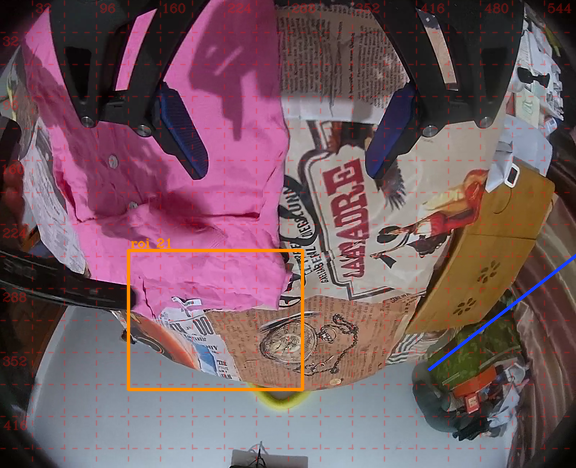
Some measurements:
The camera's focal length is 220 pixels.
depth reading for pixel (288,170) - 19.3 centimetres
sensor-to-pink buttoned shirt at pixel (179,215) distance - 21.7 centimetres
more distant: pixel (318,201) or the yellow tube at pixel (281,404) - the yellow tube at pixel (281,404)
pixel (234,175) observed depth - 19.0 centimetres
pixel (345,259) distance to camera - 33.7 centimetres
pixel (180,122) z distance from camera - 7.4 centimetres
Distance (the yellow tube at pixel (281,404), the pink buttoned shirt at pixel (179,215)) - 125.9 centimetres
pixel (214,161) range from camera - 18.0 centimetres
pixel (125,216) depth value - 20.1 centimetres
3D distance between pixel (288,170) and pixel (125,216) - 18.9 centimetres
